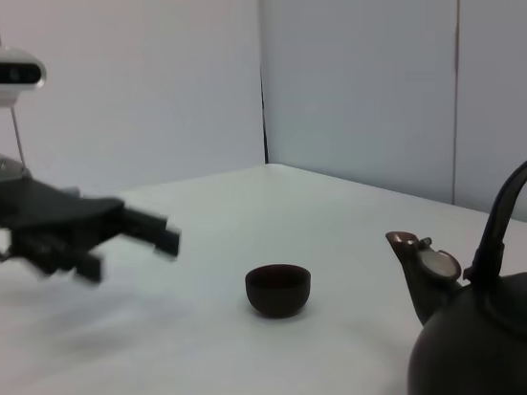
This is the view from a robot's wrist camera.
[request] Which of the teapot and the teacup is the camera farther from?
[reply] The teacup
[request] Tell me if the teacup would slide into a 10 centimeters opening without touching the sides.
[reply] Yes
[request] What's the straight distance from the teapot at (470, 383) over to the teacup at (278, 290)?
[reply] 21.4 centimeters
